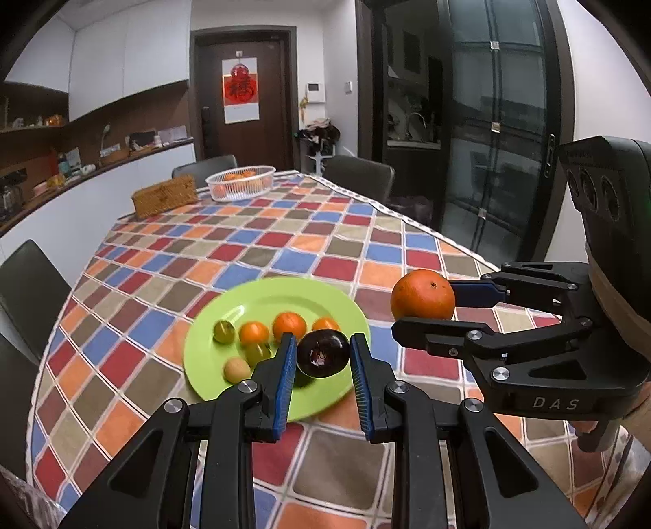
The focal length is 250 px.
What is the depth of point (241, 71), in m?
1.620
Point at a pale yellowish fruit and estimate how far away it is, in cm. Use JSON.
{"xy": [237, 369], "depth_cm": 22.5}
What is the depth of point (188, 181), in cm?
76.7
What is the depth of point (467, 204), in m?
1.235
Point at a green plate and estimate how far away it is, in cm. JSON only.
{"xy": [260, 296], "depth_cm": 33.9}
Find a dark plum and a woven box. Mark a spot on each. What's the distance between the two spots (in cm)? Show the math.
Dark plum: at (323, 353), depth ≈ 11.7 cm
Woven box: at (164, 200), depth ≈ 74.1 cm
Gap across the image ≈ 64.9 cm
Depth gap = 74.1 - 11.7 = 62.4 cm
Straight-line distance = √(gap across the image² + depth gap²) = √(64.9² + 62.4²) = 90.0 cm
